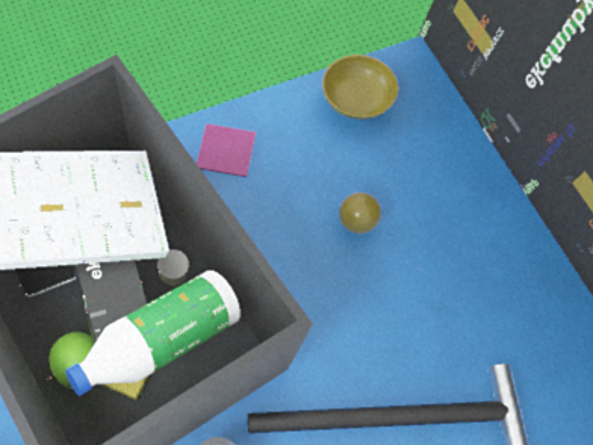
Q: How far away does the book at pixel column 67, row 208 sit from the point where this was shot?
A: about 0.709 meters
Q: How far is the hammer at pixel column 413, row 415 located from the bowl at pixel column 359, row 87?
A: about 0.502 meters
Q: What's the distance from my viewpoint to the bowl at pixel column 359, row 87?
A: about 1.069 meters
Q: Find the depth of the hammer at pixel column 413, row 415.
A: about 0.847 meters
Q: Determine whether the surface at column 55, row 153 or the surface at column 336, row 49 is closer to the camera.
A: the surface at column 55, row 153
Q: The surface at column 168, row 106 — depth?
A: about 1.977 meters
